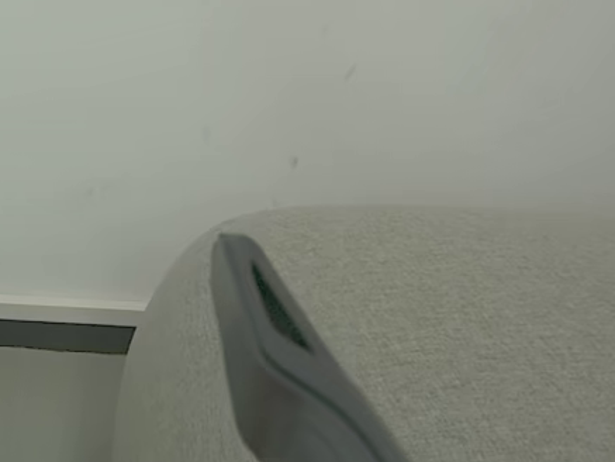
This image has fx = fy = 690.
Operator: I need to know if the seat at pixel (593,379) is closer than 20 cm to the camera. Return JSON.
Robot: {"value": false}
Operator: Quick one: depth of pixel (40,79), in cm? Return JSON.
Robot: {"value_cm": 57.8}
Operator: In three-dimensional space, how far apart are the seat at pixel (593,379) and pixel (41,165), in cm? Return JSON.
Robot: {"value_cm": 48.2}
Operator: How far back from the lens is pixel (92,73), in cm? Return JSON.
Robot: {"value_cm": 58.9}
Operator: How much distance lies between pixel (429,428) and pixel (40,79), point to point, in cm? Return JSON.
Robot: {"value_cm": 45.0}
Operator: For this image, determine the depth of pixel (41,165). Measure in cm. Return JSON.
Robot: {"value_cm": 62.3}
Operator: What's the distance to pixel (429,428) from the camera position, in cm? Return JSON.
Robot: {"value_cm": 29.6}
Operator: From this vantage point, how far off is pixel (41,373), in cm? Return JSON.
Robot: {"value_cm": 71.0}
